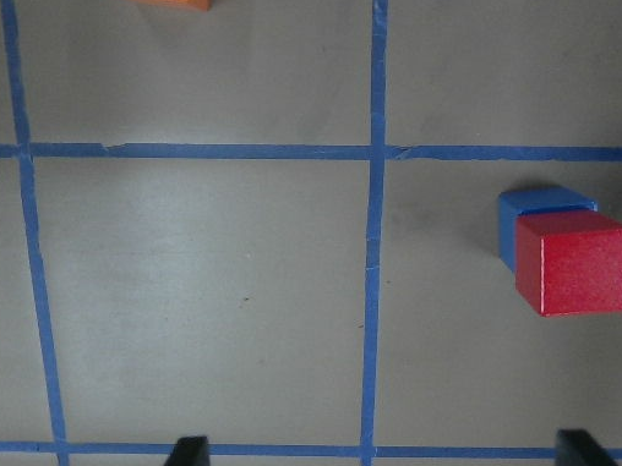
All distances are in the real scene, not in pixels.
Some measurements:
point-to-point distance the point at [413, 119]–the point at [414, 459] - 27 cm.
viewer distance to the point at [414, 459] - 45 cm.
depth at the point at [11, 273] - 43 cm.
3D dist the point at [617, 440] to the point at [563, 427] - 5 cm.
